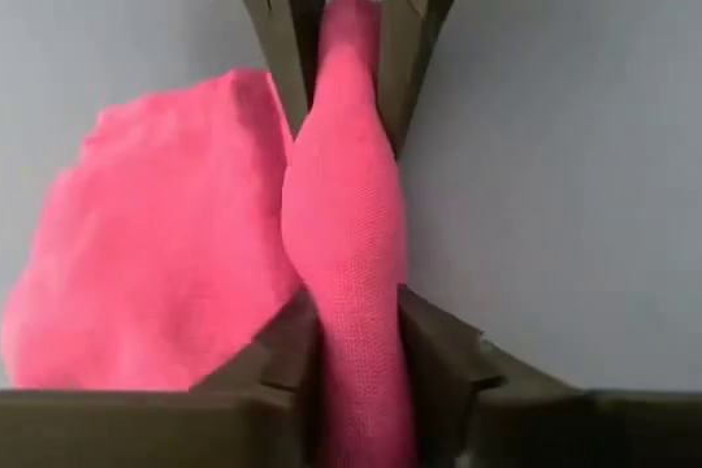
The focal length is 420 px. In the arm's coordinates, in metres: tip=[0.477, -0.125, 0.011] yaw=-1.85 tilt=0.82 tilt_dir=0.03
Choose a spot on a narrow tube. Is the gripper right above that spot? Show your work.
Narrow tube: pixel (346, 221)
Going straight down, the gripper lands at: (355, 313)
Gap right in the picture ≈ 0.004 m
Gap up in the picture ≈ 0.014 m
Picture right, in the arm's axes = (cos(yaw), sin(yaw)) = (cos(-1.85), sin(-1.85)) = (-0.276, -0.961)
Picture up, in the arm's axes = (-sin(yaw), cos(yaw)) = (0.961, -0.276)
Move = gap right * picture right + gap up * picture up = 0.004 * (-0.276, -0.961) + 0.014 * (0.961, -0.276) = (0.012, -0.008) m
New position = tip + move = (0.477, -0.125) + (0.012, -0.008) = (0.489, -0.133) m
Length of the move = sqrt(0.012^2 + (-0.008)^2) = 0.014 m
Lined up (within 0.02 m)? 0.014 < 0.02, so yes
